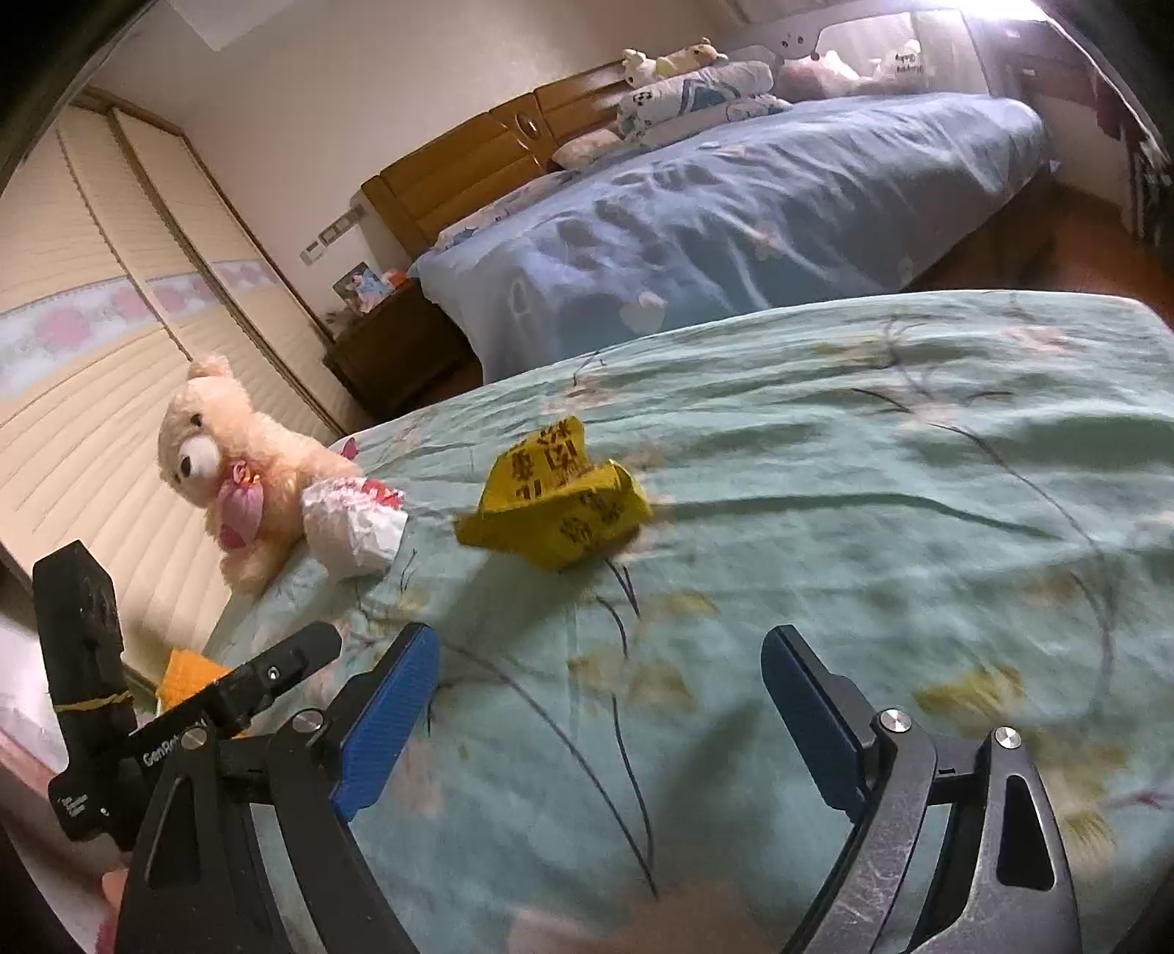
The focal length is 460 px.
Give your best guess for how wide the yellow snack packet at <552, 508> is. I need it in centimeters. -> 5.6
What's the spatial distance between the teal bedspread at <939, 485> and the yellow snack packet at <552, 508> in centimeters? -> 13.6
